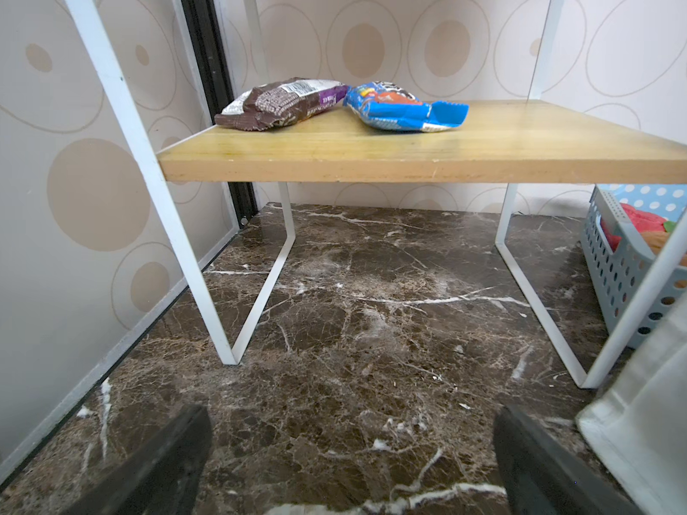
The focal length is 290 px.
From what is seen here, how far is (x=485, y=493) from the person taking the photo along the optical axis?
16.9 cm

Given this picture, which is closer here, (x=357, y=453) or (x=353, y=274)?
(x=357, y=453)

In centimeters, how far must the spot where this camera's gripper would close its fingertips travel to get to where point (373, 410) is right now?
13.1

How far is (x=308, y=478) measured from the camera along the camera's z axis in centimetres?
18.0

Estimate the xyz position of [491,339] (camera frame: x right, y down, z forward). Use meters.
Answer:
(0.135, 0.070, 0.258)

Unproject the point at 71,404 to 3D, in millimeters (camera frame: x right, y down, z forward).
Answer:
(-253, 128, 275)

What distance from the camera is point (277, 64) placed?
426 millimetres

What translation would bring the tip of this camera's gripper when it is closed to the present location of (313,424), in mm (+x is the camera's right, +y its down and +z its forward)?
(-23, 61, 112)

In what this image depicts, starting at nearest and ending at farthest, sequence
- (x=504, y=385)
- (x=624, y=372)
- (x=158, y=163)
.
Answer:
1. (x=158, y=163)
2. (x=624, y=372)
3. (x=504, y=385)

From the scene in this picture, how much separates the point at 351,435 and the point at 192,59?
48.0cm

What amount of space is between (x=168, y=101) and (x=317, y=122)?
0.268 m

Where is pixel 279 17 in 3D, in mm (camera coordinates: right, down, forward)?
(-86, -306, 395)

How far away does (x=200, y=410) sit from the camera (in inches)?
3.49

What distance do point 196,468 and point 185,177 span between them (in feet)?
0.429

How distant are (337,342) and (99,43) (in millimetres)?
233

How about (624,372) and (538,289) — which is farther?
(538,289)

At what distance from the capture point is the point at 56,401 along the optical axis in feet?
0.884

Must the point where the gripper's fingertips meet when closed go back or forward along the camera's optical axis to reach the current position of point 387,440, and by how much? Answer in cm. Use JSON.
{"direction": "forward", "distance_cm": 10.1}

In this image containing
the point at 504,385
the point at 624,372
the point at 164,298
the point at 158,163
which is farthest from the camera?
the point at 164,298

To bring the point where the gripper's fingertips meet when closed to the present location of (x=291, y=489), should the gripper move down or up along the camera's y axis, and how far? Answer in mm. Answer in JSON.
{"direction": "down", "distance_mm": 81}

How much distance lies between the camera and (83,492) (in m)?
0.181

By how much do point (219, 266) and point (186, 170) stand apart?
228 mm

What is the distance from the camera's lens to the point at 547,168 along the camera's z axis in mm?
139

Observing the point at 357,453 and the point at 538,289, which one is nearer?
the point at 357,453

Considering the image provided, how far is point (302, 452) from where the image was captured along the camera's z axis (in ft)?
0.629

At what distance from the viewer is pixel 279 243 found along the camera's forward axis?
40.6 centimetres

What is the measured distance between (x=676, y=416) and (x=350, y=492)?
193mm
